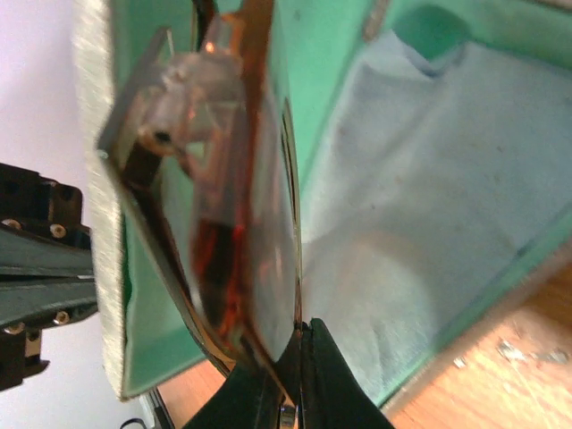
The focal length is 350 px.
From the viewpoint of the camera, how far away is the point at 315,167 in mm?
136

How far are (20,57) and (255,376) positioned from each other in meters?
0.580

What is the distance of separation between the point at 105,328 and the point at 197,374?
250 millimetres

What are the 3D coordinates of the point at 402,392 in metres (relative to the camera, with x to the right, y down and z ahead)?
(0.041, 0.063, 0.121)

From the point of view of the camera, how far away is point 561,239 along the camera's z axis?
74 millimetres

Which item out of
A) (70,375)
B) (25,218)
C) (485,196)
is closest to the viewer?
(485,196)

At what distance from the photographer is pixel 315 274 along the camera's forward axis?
14.5cm

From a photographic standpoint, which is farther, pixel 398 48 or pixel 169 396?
pixel 169 396

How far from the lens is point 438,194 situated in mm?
97

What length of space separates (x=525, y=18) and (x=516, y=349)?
0.078 m

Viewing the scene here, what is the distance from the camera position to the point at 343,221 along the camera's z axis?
0.420ft

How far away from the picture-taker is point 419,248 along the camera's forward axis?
0.339 feet

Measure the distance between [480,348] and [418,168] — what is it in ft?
0.172

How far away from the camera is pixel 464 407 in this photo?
0.103m

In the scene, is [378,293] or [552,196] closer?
[552,196]

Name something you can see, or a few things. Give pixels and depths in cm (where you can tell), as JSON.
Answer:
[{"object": "light blue cloth", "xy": [429, 206], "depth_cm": 10.0}, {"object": "sunglasses", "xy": [241, 241]}]

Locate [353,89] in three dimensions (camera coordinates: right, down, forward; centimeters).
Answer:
(2.3, -4.2, 11.8)

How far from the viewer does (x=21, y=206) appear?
0.173 meters
